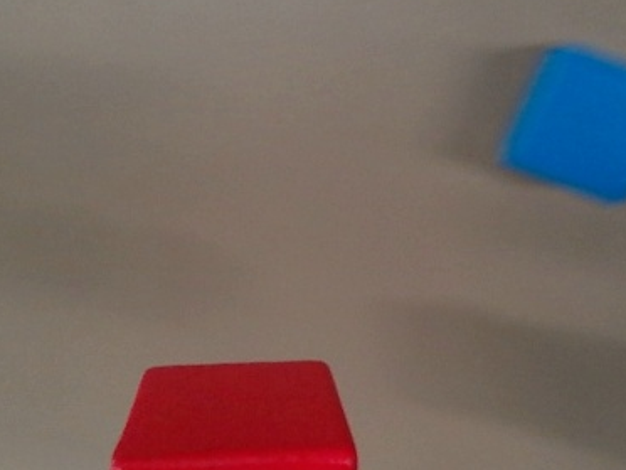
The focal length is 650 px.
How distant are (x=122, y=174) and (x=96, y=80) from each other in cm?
5.1

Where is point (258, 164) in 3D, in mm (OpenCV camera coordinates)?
(-29, -36, 341)

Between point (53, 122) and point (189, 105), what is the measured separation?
84 millimetres

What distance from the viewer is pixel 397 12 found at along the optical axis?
0.305 meters

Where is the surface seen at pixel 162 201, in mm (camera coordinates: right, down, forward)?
(-84, -18, 360)

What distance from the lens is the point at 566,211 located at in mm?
310

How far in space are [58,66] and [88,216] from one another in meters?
0.083

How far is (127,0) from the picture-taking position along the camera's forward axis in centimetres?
33.4

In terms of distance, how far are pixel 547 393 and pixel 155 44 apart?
0.886 ft

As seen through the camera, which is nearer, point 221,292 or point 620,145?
point 620,145

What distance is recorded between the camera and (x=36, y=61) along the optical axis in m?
0.356

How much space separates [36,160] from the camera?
37.3 cm

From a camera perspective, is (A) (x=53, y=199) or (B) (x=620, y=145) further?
(A) (x=53, y=199)

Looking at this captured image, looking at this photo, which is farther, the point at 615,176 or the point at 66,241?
the point at 66,241

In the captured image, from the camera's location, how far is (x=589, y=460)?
0.339 m

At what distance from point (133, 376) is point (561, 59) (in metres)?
0.295

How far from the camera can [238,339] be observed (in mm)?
372

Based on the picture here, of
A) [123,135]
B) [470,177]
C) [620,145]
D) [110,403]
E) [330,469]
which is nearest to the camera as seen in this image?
[330,469]

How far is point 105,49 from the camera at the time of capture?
345 mm

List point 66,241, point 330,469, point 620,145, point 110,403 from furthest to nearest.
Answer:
point 110,403 → point 66,241 → point 620,145 → point 330,469

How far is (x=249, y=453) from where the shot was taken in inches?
5.04

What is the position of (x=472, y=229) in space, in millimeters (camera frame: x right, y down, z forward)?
(78, -2, 323)

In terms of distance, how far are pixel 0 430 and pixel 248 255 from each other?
23.6 centimetres
